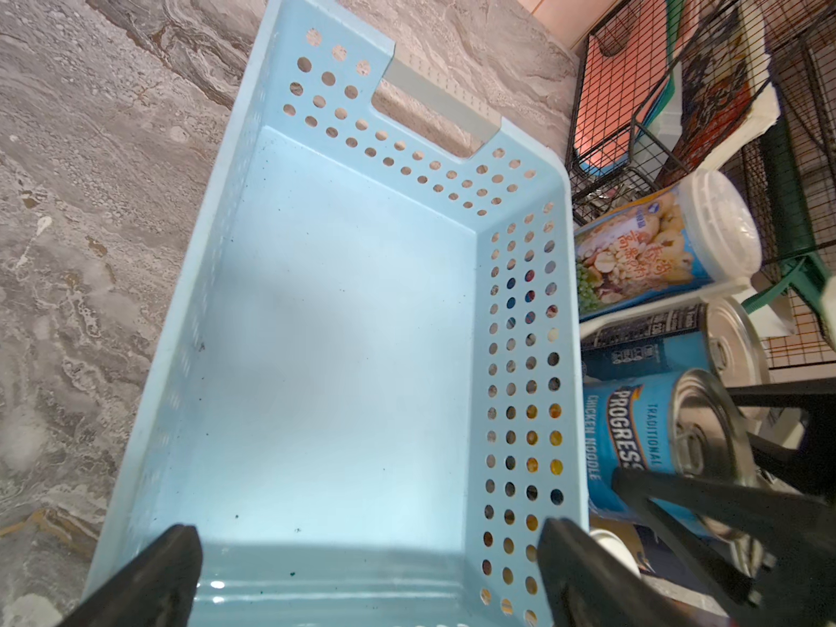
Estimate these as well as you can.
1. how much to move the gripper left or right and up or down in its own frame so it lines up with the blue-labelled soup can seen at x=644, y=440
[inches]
Right: 5.6 inches, down: 1.8 inches
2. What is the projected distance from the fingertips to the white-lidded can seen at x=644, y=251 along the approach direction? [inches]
5.9 inches
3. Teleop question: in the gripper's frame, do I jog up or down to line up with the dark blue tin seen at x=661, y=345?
Down
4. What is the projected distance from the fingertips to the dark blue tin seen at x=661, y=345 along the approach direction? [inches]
5.9 inches
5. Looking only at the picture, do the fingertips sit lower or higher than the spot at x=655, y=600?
Higher
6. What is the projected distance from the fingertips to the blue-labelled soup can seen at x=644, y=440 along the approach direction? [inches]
3.1 inches
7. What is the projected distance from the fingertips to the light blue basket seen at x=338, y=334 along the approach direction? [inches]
5.6 inches
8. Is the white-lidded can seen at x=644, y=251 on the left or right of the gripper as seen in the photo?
Right
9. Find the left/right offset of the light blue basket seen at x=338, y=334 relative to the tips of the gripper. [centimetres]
Left: 2.1 centimetres
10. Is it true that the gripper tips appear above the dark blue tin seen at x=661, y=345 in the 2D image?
No
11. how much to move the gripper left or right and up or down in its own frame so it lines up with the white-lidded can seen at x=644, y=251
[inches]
Right: 6.5 inches, up: 1.1 inches
